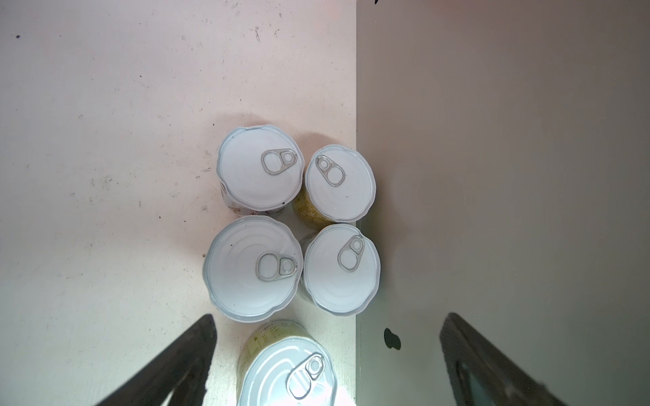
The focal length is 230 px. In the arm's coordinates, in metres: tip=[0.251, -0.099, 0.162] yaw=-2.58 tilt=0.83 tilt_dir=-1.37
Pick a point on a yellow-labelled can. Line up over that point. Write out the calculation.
Yellow-labelled can: at (288, 373)
Spot straight below the gripper: (280, 303)
Gap right in the image ~ 0.009 m
Gap up in the image ~ -0.046 m
Image right, in the arm's axes = (cos(yaw), sin(yaw)) = (cos(-2.58), sin(-2.58)) = (-0.846, -0.533)
Image up, in the arm's axes = (-sin(yaw), cos(yaw)) = (0.533, -0.846)
Move = gap right * image right + gap up * image up = 0.009 * (-0.846, -0.533) + (-0.046) * (0.533, -0.846) = (-0.032, 0.034) m
Goal = tip + move = (0.251, -0.099) + (-0.032, 0.034) = (0.219, -0.065) m
Length of the move = sqrt((-0.032)**2 + 0.034**2) = 0.047 m
Already lined up (within 0.02 m)? 0.047 >= 0.02, so no
